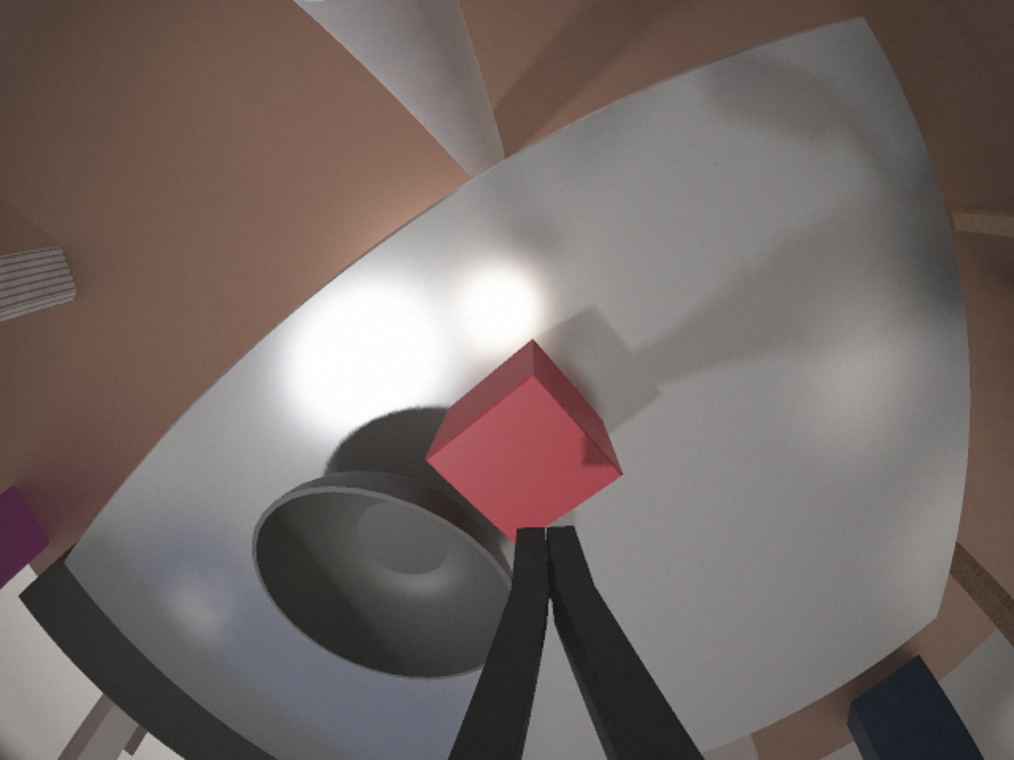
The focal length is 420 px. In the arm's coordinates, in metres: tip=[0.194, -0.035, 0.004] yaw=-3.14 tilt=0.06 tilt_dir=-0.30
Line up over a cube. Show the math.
Cube: pixel (525, 445)
Where the gripper would land: (542, 474)
Gap right in the picture ≈ -0.007 m
Gap up in the picture ≈ 0.013 m
Picture right, in the arm's axes = (cos(yaw), sin(yaw)) = (cos(-3.14), sin(-3.14)) = (-1.000, -0.002)
Picture up, in the arm's axes = (-sin(yaw), cos(yaw)) = (0.002, -1.000)
Move = gap right × picture right + gap up × picture up = -0.007 × (-1.000, -0.002) + 0.013 × (0.002, -1.000) = (0.007, -0.013) m
Goal = tip + move = (0.194, -0.035) + (0.007, -0.013) = (0.201, -0.048) m
Length of the move = √(0.007² + (-0.013)²) = 0.015 m
Lined up already (within 0.02 m)? 0.015 < 0.02, so yes
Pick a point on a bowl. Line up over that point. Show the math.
Bowl: pixel (384, 573)
Where the gripper would land: (542, 474)
Gap right in the picture ≈ -0.102 m
Gap up in the picture ≈ -0.114 m
Picture right, in the arm's axes = (cos(yaw), sin(yaw)) = (cos(-3.14), sin(-3.14)) = (-1.000, -0.002)
Picture up, in the arm's axes = (-sin(yaw), cos(yaw)) = (0.002, -1.000)
Move = gap right × picture right + gap up × picture up = -0.102 × (-1.000, -0.002) + (-0.114) × (0.002, -1.000) = (0.102, 0.114) m
Goal = tip + move = (0.194, -0.035) + (0.102, 0.114) = (0.296, 0.079) m
Length of the move = √(0.102² + 0.114²) = 0.153 m
Lined up already (within 0.02 m)? 0.153 ≥ 0.02, so no
